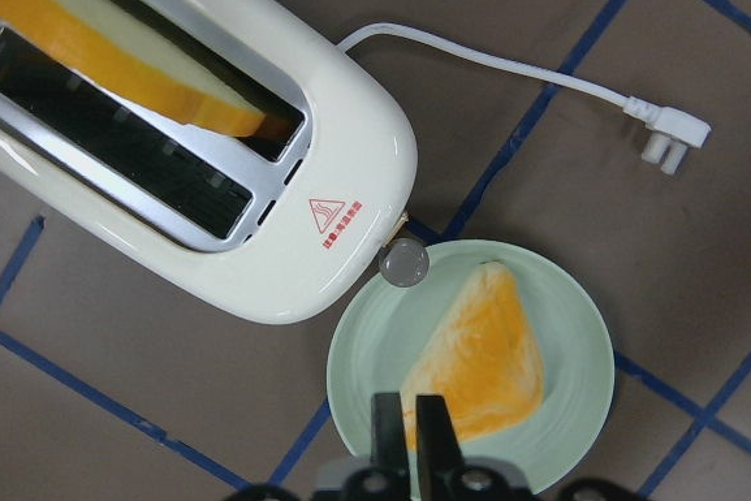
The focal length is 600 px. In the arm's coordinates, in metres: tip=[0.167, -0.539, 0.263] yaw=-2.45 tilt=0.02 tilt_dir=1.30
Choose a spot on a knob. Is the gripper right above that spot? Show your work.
Knob: at (402, 264)
Going straight down, the gripper lands at: (386, 257)
Offset right in the image ≈ 0.005 m
Offset up in the image ≈ 0.022 m
Image right, in the arm's axes = (cos(yaw), sin(yaw)) = (cos(-2.45), sin(-2.45)) = (-0.770, -0.638)
Image up, in the arm's axes = (-sin(yaw), cos(yaw)) = (0.638, -0.770)
Move = offset right × image right + offset up × image up = 0.005 × (-0.770, -0.638) + 0.022 × (0.638, -0.770) = (0.010, -0.020) m
Goal = tip + move = (0.167, -0.539) + (0.010, -0.020) = (0.177, -0.559) m
Distance to move = √(0.010² + (-0.020)²) = 0.022 m
Lined up (within 0.02 m)? 0.022 ≥ 0.02, so no
